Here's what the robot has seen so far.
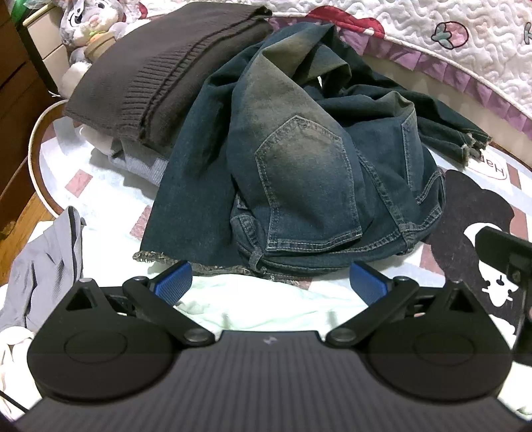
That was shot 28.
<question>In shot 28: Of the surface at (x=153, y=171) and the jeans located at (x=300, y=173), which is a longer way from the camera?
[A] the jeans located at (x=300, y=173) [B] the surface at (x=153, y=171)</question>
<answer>B</answer>
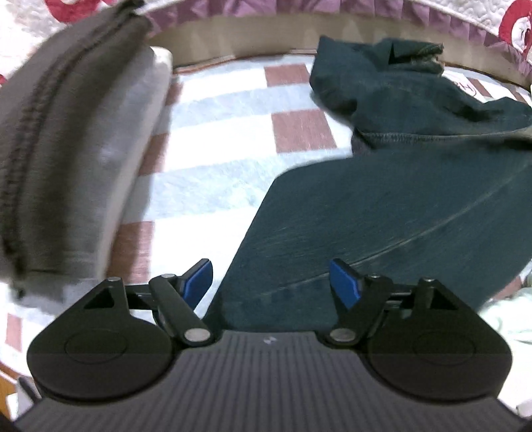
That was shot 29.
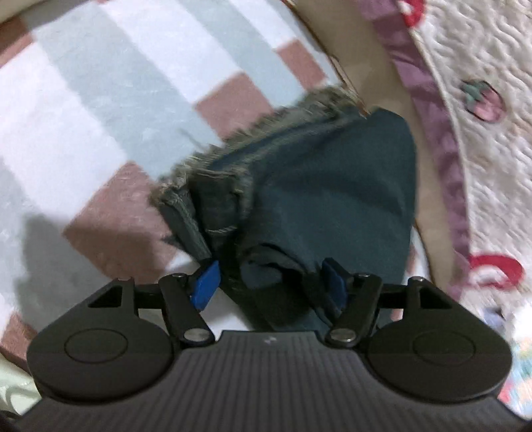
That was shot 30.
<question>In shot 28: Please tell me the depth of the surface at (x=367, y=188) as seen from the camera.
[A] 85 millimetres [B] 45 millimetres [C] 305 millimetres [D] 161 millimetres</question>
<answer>C</answer>
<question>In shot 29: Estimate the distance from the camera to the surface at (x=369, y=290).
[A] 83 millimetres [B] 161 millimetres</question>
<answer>A</answer>
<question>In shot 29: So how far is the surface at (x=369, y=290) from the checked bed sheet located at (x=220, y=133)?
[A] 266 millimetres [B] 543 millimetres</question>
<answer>A</answer>
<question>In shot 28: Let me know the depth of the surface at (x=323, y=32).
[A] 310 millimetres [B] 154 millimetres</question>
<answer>A</answer>
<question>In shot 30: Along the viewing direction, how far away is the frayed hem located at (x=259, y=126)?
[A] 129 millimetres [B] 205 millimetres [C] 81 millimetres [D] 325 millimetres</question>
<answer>B</answer>
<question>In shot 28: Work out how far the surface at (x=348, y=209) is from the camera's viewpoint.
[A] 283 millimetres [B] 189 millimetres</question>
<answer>A</answer>
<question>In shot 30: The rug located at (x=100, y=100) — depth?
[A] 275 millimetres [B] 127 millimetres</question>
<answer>B</answer>
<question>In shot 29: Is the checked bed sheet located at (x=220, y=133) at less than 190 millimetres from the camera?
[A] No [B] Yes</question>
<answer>A</answer>
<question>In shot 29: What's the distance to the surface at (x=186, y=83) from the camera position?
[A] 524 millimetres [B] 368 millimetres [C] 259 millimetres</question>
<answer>B</answer>
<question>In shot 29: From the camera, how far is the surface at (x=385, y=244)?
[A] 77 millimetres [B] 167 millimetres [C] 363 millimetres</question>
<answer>B</answer>
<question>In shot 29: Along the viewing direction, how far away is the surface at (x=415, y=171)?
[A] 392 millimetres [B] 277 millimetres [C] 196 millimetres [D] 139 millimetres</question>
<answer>C</answer>
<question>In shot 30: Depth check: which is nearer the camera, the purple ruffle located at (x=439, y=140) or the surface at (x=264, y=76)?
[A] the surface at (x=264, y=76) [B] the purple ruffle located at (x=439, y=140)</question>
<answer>A</answer>
